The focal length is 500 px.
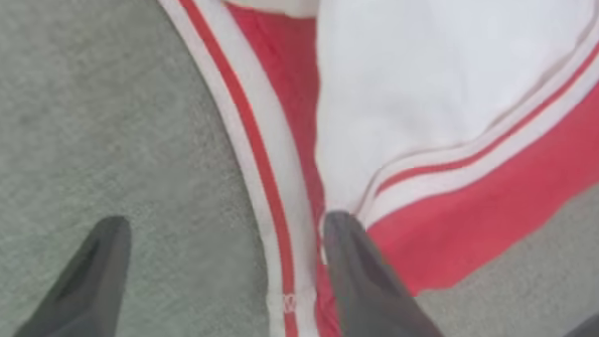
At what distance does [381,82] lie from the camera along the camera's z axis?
0.129 m

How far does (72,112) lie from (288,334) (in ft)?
0.301

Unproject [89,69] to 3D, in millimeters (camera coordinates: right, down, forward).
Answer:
(-57, -27, 129)

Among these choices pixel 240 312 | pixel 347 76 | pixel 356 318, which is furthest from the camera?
pixel 240 312

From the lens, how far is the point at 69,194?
131mm

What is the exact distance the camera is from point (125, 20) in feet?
0.427

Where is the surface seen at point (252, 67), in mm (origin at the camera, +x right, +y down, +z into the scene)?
(-13, -28, 136)

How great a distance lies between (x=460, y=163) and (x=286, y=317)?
0.070 meters

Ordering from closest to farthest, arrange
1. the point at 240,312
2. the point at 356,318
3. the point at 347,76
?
the point at 356,318 < the point at 347,76 < the point at 240,312

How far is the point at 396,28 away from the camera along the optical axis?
0.125m

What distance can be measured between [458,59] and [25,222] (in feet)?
0.417

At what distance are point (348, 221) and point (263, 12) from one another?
6.5cm

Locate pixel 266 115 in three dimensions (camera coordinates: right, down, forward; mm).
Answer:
(-9, -15, 139)

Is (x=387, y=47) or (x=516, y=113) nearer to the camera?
(x=387, y=47)

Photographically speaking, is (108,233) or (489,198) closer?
(108,233)

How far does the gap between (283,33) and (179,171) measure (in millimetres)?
48

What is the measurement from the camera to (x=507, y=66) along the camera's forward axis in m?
0.146

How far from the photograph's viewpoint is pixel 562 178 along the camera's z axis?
16.8 centimetres

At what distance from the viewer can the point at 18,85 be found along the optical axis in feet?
0.408

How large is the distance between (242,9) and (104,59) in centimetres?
4.0

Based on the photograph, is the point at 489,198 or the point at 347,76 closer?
the point at 347,76

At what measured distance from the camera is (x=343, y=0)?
0.379ft

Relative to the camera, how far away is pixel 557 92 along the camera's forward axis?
0.501 ft
